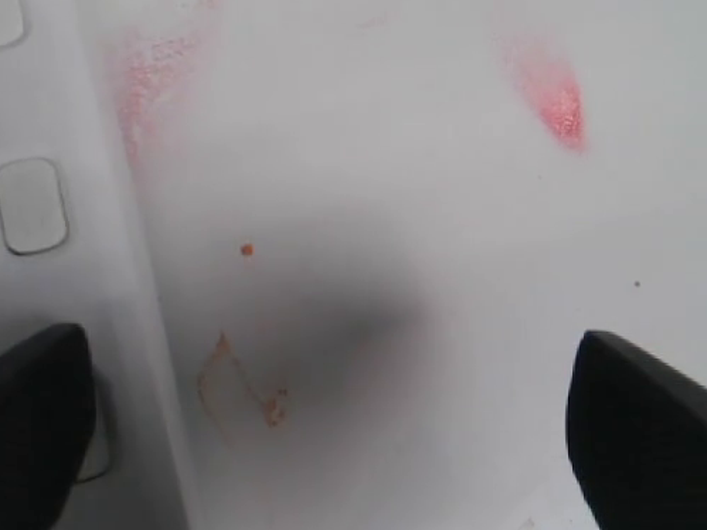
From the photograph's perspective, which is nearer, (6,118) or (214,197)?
(6,118)

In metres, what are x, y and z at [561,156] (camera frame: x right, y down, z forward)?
(0.052, -0.027, 0.178)

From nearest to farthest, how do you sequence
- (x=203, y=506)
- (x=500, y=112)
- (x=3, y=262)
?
(x=3, y=262), (x=203, y=506), (x=500, y=112)

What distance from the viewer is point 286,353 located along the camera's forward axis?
164mm

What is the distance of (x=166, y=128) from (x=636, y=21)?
125mm

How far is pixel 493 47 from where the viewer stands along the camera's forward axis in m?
0.178

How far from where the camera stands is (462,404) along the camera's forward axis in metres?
0.169

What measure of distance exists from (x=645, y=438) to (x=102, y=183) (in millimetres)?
102

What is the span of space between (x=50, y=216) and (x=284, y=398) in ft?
0.217

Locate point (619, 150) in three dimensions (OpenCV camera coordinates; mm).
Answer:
(68, -29, 181)

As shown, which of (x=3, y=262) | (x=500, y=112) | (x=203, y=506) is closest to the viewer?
(x=3, y=262)

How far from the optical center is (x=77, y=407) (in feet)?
0.379

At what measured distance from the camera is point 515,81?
17.8cm

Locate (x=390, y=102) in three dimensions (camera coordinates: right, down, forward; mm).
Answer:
(9, -41, 173)

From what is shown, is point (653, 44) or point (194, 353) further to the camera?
point (653, 44)

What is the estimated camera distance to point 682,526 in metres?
0.092

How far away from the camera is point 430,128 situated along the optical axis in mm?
174

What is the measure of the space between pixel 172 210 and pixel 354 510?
0.264 ft

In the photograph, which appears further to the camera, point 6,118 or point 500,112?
point 500,112

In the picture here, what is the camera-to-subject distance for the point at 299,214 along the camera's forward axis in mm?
167

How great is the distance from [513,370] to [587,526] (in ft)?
0.128

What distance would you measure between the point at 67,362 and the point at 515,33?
13.4 centimetres

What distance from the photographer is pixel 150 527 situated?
0.131 m
